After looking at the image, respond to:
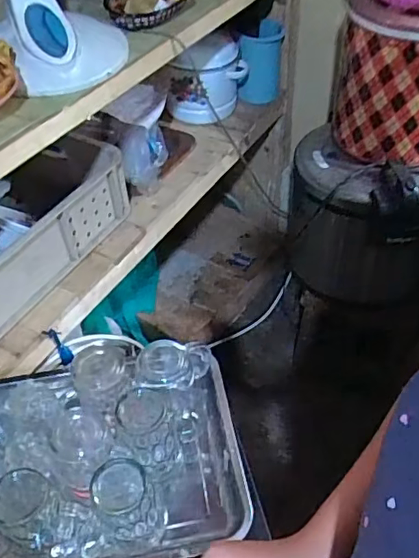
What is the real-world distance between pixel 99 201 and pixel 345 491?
760 mm

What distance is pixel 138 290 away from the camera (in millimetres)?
1577

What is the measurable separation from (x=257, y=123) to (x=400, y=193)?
48.0 centimetres

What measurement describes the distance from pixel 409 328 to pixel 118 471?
88.4 cm

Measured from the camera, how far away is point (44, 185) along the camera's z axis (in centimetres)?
115.5

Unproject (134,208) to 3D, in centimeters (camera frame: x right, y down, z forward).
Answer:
(-15.3, -14.5, 111.2)

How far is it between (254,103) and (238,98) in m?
0.09

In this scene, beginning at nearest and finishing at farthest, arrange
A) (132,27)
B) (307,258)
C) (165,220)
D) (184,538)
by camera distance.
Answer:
1. (184,538)
2. (132,27)
3. (165,220)
4. (307,258)

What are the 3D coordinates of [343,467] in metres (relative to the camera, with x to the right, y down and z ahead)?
(0.365, 0.514, 1.443)

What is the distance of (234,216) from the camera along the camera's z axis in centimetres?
175.5

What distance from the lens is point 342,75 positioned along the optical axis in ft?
3.96

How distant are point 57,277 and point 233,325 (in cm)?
77.6

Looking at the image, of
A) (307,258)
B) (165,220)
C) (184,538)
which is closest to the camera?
(184,538)

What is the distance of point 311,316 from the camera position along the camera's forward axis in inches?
57.28

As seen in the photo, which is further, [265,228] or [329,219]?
[265,228]

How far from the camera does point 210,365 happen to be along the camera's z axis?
30.56 inches

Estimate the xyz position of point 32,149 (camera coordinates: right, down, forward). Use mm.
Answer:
(-239, -176, 743)

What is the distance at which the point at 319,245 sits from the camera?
127.6cm

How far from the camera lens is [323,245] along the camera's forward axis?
126.4cm

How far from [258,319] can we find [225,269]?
0.620 ft

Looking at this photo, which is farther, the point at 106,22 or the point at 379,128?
the point at 379,128

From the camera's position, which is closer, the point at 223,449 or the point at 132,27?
the point at 223,449

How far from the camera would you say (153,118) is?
3.802ft
